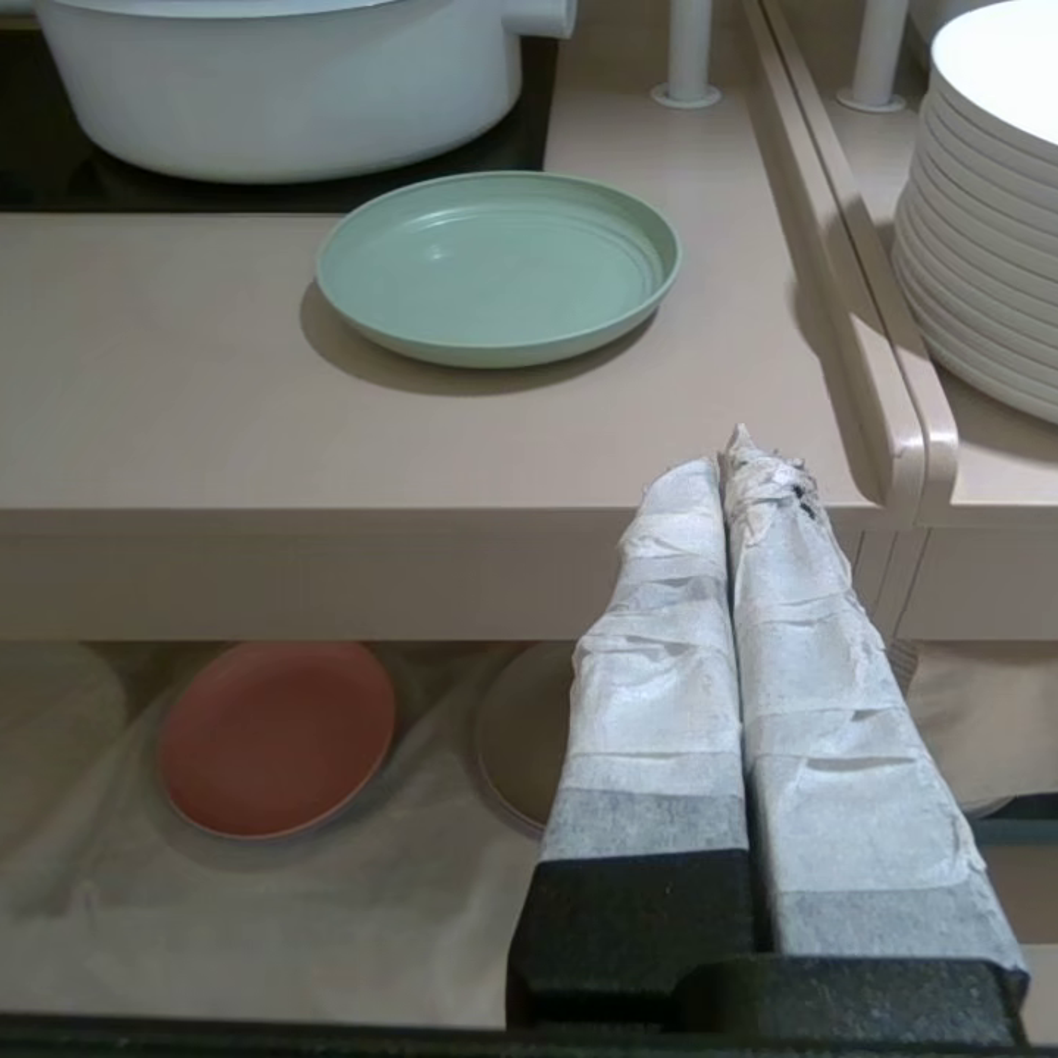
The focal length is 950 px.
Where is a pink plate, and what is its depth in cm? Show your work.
Location: (278, 739)
Opposite edges: (159, 740), (393, 740)
Span in the image = 393 - 159 = 234 px
Actual span ~ 19.5 cm
Depth = focal length * actual span / span in the image = 950 * 19.5 / 234 = 79.2 cm
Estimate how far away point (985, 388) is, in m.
0.445
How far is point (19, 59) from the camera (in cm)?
75.4
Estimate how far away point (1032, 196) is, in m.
0.382
